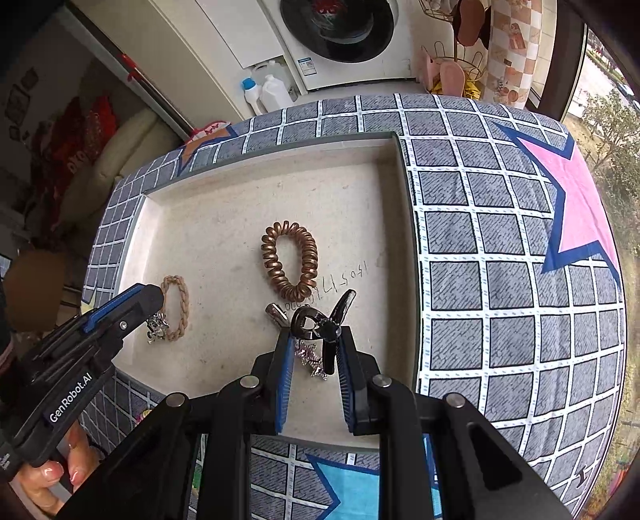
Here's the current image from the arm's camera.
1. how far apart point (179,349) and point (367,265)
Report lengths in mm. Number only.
181
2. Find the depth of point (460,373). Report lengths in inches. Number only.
5.1
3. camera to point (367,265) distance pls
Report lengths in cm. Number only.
16.6
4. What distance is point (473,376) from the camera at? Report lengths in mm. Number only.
126
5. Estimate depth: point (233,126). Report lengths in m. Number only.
0.265
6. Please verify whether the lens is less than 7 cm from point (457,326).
no
